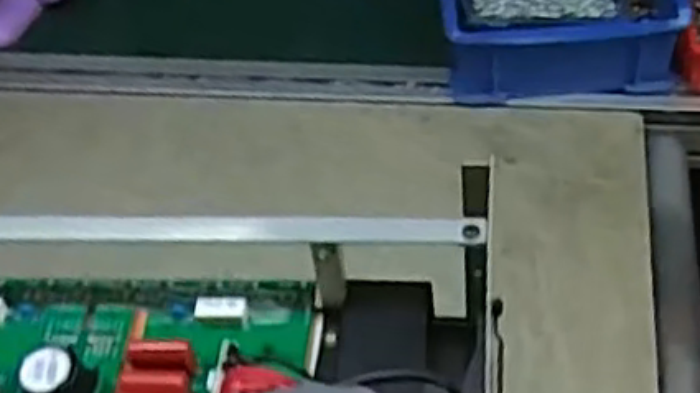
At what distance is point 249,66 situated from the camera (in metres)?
0.990

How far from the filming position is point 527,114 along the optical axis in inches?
35.90

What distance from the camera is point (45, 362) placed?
0.451 meters

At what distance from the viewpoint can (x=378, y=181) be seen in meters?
0.898

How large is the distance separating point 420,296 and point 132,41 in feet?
2.066

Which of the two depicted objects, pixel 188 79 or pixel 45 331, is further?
pixel 188 79

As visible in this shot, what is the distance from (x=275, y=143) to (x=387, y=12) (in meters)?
0.254

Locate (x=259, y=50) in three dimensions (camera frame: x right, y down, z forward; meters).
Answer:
(-0.086, -0.144, 1.047)

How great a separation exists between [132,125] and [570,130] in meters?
0.380

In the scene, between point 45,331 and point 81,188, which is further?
point 81,188

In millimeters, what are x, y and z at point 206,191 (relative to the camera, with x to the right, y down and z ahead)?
(-121, -4, 926)

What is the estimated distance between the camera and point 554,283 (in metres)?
0.794

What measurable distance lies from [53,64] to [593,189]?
20.91 inches

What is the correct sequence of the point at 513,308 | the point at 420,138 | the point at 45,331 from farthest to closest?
the point at 420,138
the point at 513,308
the point at 45,331

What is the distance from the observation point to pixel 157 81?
0.999 m

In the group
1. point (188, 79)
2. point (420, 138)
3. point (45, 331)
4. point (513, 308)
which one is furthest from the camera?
point (188, 79)

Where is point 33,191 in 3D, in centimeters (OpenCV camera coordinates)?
(-26.3, -0.4, 92.6)

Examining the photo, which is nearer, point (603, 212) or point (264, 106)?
point (603, 212)

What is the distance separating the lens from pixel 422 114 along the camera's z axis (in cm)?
88.8

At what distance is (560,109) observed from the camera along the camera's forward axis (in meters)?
0.904

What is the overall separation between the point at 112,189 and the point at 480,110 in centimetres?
32.3

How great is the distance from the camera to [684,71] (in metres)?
0.883

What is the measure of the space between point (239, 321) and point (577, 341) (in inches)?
14.15
